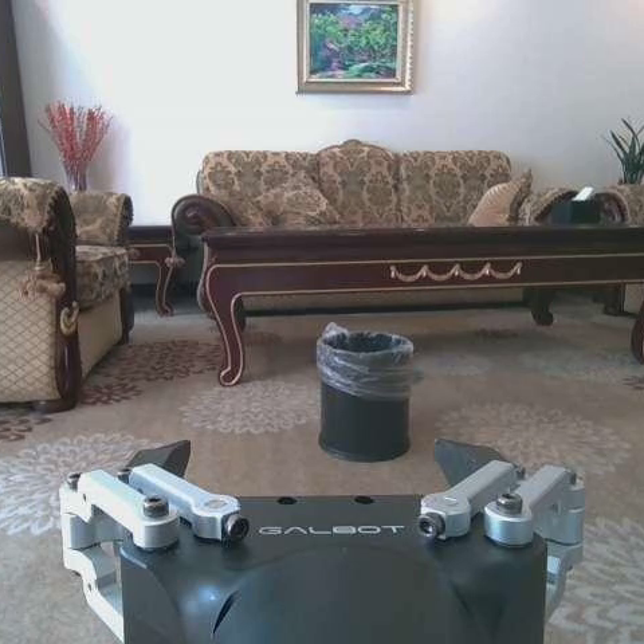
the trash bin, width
0.202 metres
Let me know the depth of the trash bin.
1.174 metres
